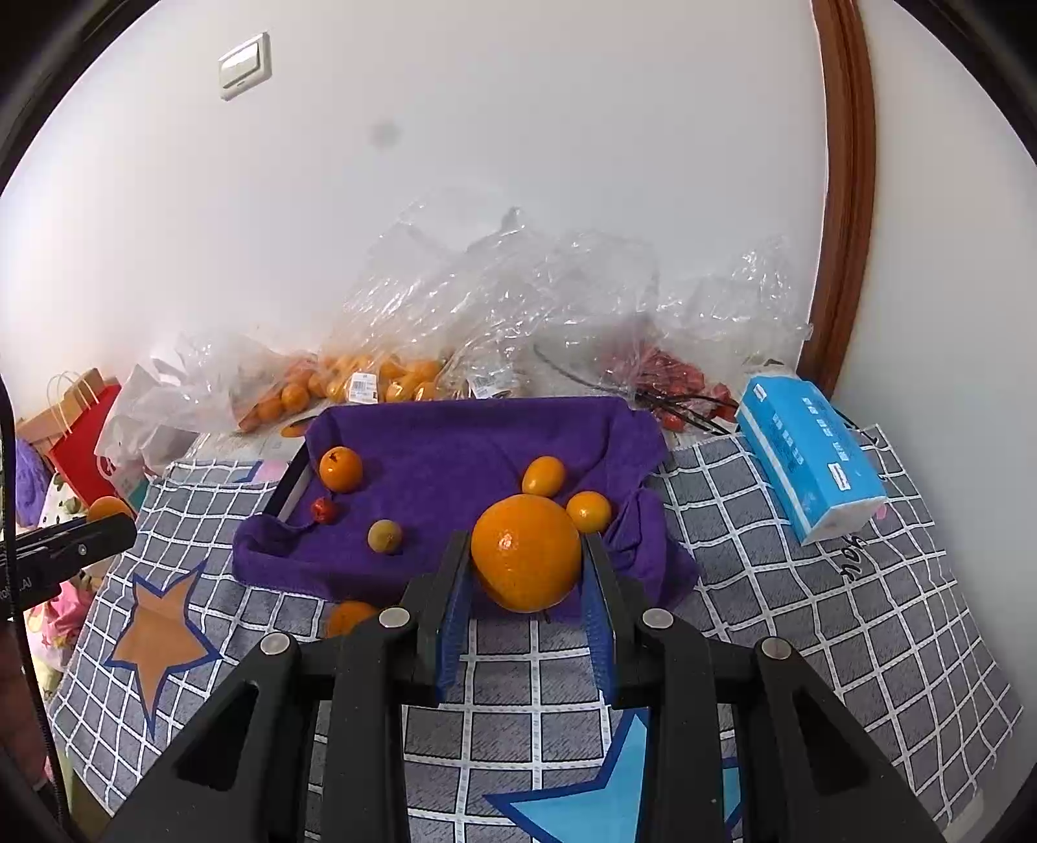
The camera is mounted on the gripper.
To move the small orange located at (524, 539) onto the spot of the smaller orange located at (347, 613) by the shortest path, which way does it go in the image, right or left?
Left.
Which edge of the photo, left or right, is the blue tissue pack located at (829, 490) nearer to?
Right.
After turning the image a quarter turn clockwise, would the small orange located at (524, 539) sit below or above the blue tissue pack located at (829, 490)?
Above.
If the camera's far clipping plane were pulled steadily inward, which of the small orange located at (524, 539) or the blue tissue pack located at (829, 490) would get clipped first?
The blue tissue pack.
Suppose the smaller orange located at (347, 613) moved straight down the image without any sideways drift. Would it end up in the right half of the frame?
No.
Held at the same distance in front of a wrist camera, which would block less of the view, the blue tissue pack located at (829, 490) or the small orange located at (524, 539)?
The small orange.
